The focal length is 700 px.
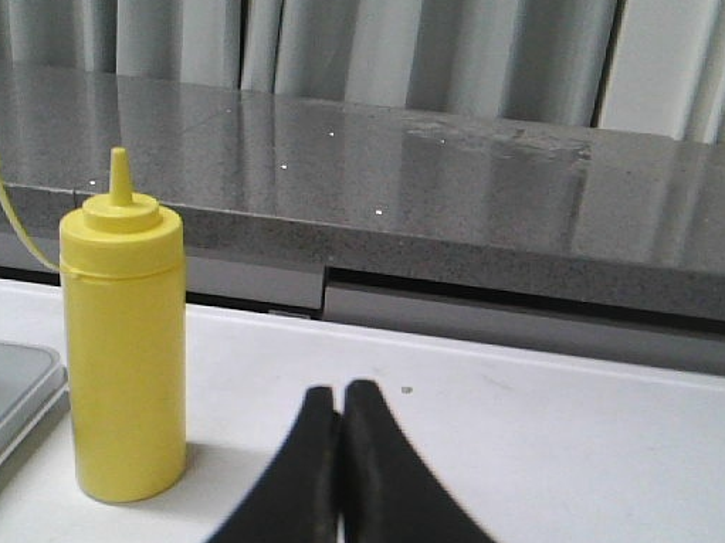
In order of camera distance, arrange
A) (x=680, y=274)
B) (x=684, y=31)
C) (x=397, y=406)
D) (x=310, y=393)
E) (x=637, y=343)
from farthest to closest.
1. (x=684, y=31)
2. (x=637, y=343)
3. (x=680, y=274)
4. (x=397, y=406)
5. (x=310, y=393)

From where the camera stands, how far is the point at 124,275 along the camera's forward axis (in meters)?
0.333

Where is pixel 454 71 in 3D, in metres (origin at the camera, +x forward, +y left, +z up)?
(1.164, -0.154, 0.334)

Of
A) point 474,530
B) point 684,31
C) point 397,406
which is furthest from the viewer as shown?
point 684,31

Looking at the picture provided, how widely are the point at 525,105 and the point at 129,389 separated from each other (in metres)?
0.946

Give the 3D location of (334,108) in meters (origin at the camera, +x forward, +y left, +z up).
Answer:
(1.069, 0.044, 0.252)

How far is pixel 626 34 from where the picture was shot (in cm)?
106.5

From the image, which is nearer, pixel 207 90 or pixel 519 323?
pixel 519 323

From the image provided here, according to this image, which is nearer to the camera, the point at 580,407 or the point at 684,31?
the point at 580,407

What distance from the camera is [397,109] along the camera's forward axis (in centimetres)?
110.6

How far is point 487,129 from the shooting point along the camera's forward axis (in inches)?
40.44

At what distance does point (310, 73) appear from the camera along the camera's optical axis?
1167 mm

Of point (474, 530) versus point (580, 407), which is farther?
point (580, 407)

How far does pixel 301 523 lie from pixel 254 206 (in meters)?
0.549

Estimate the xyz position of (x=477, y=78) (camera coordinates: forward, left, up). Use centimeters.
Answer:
(114.6, -18.8, 31.7)

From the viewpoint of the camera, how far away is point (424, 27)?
1114 millimetres

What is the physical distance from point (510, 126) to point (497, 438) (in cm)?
67.9

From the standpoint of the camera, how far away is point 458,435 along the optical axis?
1.604 ft

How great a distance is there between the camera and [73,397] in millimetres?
364

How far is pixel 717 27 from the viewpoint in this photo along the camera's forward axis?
1.042 metres

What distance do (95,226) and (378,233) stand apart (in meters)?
0.280

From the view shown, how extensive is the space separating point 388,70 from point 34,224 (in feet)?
2.254

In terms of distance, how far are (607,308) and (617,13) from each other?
0.655 m
